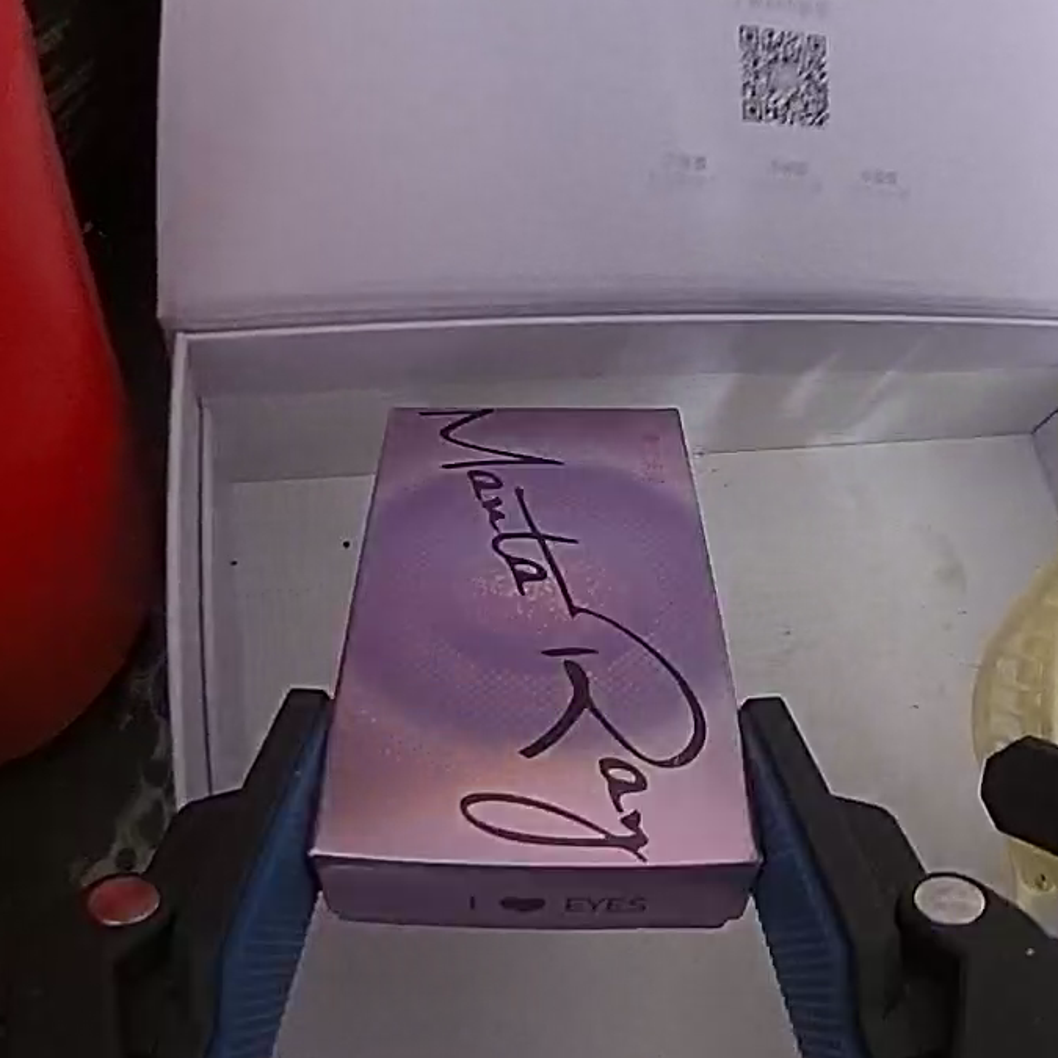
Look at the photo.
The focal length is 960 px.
What's the depth to the purple box? Reply in plain English.
It's roughly 11.1 centimetres from the lens.
Give me the width of the purple box, please. Reply in plain English.
The purple box: about 4.9 centimetres.
